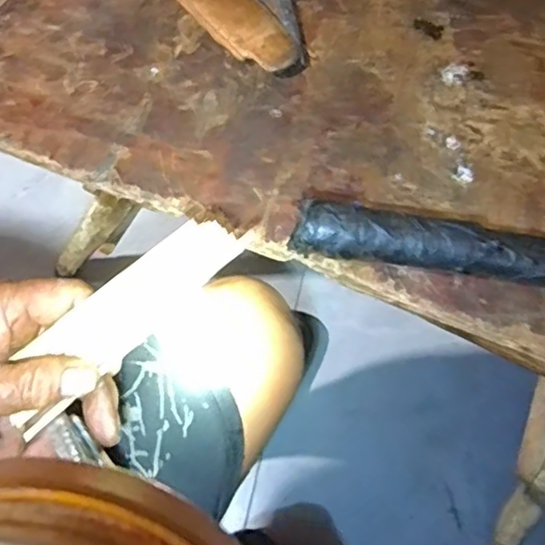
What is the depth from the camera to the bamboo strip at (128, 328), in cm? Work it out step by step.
Edge pixels: (15, 427), (248, 235)
Real size across the view ≈ 15.9 cm
Size in the image = sqrt((248 - 15)^2 + (427 - 235)^2) = 302 px
Focal length ≈ 620 px
Depth = focal length * real size / size in the image = 620 * 15.9 / 302 = 32.6 cm
